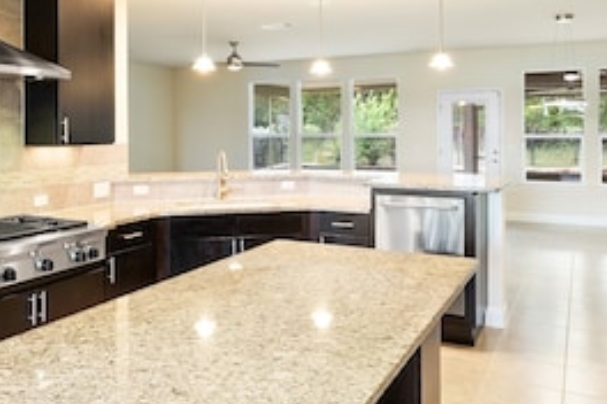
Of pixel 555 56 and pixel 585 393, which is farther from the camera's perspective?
pixel 555 56

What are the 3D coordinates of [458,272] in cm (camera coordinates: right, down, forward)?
(56, 25, 239)

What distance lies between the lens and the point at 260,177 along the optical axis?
215 inches

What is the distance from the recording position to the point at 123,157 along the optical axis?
466cm

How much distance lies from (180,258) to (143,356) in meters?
2.91

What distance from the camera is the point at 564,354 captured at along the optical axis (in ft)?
13.8

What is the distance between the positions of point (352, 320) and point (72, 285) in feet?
6.96

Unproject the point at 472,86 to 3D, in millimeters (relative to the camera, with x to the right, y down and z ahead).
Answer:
(2514, -1800, 9471)

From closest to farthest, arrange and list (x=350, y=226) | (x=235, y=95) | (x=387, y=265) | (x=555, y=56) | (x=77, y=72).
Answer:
(x=387, y=265) < (x=77, y=72) < (x=350, y=226) < (x=555, y=56) < (x=235, y=95)

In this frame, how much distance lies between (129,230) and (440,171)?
6.64 meters

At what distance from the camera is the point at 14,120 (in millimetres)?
3662

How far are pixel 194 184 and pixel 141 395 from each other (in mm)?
3784

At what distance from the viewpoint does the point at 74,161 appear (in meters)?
4.17

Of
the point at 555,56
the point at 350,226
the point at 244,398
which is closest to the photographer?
the point at 244,398

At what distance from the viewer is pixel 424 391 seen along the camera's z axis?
2.53 metres

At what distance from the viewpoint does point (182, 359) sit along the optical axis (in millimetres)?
1484

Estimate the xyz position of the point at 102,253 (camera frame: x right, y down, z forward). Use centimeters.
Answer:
(-119, 29, 355)

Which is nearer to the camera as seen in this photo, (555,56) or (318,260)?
(318,260)

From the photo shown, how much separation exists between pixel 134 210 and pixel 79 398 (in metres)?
3.16

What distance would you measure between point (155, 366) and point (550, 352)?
343 centimetres

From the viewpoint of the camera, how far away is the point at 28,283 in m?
3.05

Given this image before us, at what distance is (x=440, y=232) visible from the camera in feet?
14.3
